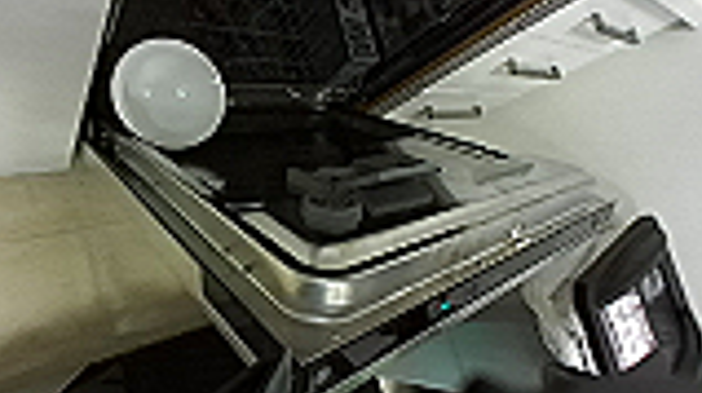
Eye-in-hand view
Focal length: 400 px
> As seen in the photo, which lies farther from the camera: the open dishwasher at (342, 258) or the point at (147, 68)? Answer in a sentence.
The point at (147, 68) is more distant.
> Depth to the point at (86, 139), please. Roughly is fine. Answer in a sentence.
Its depth is about 73 centimetres.
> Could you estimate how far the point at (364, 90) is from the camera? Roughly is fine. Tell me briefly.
Close to 100 centimetres.
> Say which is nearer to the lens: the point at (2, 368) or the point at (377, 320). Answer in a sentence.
The point at (377, 320) is nearer.
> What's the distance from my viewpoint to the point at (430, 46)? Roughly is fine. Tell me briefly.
Close to 87 centimetres.
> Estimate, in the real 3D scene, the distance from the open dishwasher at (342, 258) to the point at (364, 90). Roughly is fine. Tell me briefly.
Looks like 75 centimetres.
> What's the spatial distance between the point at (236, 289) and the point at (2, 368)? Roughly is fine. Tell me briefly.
approx 69 centimetres
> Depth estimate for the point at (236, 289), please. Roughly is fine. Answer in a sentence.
I'd say 34 centimetres.
